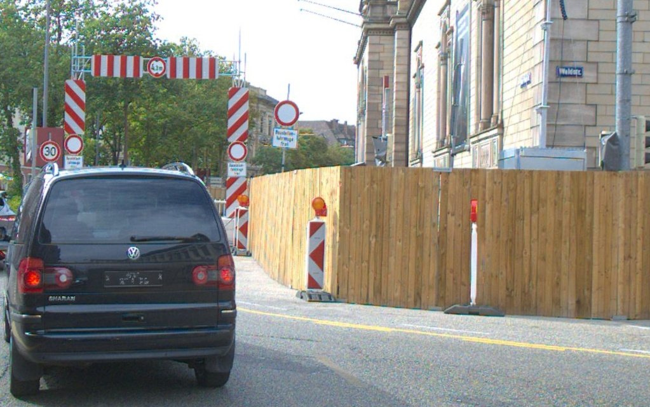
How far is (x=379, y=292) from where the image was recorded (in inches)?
614

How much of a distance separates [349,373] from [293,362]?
0.68 metres

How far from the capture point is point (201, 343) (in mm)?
7363

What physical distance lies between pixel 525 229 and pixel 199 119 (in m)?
53.6

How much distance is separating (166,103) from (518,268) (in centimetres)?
4181

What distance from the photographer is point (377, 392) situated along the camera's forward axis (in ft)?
27.2

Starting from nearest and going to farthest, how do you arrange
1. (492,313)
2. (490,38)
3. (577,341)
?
1. (577,341)
2. (492,313)
3. (490,38)

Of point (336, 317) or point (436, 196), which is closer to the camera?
point (336, 317)

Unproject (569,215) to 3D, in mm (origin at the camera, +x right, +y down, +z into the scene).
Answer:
(3480, 156, 14965)

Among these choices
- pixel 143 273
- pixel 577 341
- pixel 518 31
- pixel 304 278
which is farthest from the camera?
pixel 518 31

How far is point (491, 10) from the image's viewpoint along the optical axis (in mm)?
26932

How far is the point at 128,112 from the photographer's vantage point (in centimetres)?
5367

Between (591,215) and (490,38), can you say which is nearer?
(591,215)

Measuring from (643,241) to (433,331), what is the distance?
14.4 ft

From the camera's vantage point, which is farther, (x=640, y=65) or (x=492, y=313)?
(x=640, y=65)

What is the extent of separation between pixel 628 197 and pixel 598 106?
5.55 m

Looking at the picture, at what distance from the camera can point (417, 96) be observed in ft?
148

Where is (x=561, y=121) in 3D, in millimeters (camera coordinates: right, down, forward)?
(4522, -1501, 20069)

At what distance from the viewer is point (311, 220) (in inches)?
631

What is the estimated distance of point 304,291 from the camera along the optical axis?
1612cm

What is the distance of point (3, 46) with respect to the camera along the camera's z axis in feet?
143

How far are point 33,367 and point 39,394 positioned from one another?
32 cm

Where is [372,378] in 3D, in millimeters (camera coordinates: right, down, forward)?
(397, 1424, 8862)
